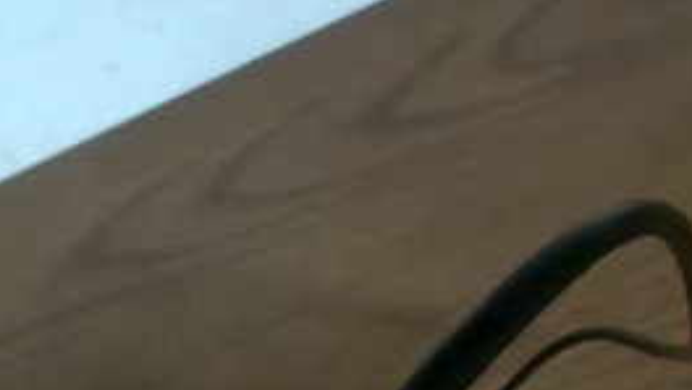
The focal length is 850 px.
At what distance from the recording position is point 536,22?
23.14 inches

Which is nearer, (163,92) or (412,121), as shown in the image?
(412,121)

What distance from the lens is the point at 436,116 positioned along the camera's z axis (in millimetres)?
546

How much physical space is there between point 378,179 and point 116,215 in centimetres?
16.6

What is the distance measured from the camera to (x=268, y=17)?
59.2 cm

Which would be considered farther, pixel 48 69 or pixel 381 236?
pixel 48 69

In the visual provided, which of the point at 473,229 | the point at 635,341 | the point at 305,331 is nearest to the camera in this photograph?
the point at 635,341

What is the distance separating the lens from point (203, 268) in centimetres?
49.4

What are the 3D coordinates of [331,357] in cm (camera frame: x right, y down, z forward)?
(-0.8, 8.5, 44.2)

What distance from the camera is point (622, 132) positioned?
0.51 m

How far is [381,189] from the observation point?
0.51 m

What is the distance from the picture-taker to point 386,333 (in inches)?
17.60

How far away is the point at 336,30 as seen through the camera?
61.6 cm

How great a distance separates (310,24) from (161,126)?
12.8 cm

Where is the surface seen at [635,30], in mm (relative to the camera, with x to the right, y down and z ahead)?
(179, -102, 569)

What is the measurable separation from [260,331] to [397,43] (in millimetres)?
237

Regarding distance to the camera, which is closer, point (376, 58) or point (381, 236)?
point (381, 236)

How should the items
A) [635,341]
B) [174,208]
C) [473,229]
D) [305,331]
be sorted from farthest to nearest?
1. [174,208]
2. [473,229]
3. [305,331]
4. [635,341]

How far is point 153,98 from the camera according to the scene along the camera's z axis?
58.7 centimetres

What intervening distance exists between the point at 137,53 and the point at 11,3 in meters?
0.09

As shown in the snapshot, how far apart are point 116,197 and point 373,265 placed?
0.589ft

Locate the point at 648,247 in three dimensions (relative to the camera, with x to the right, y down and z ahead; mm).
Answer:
(155, 28, 460)

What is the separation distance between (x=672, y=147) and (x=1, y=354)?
0.40 meters
